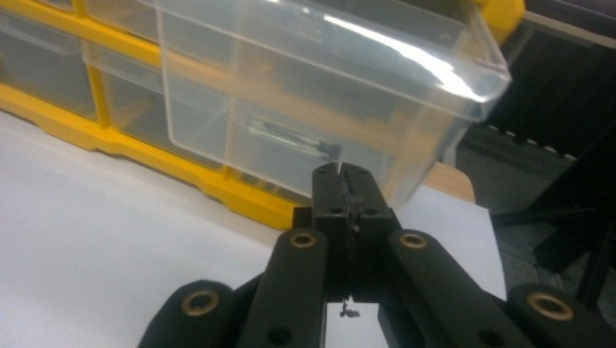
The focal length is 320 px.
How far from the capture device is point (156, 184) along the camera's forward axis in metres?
0.280

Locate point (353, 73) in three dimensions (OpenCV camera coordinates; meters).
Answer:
(0.014, -0.030, 0.093)

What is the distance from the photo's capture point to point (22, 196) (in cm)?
24.1

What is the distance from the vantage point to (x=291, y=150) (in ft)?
0.419

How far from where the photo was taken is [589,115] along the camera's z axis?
1698mm

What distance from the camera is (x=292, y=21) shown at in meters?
0.093

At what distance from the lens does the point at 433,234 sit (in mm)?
319

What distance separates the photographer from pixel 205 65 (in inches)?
4.71

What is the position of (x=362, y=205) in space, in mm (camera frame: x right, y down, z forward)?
(15, 8, 84)

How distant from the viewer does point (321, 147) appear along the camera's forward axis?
0.112 meters

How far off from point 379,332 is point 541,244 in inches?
50.35

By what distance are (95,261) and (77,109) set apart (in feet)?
0.476

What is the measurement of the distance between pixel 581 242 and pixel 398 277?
1.365m

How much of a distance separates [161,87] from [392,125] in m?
0.178

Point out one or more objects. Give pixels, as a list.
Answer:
- large clear drawer (320, 94)

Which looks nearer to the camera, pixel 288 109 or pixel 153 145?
pixel 288 109

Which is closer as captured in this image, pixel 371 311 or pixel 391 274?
pixel 391 274

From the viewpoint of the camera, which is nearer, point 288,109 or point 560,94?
point 288,109
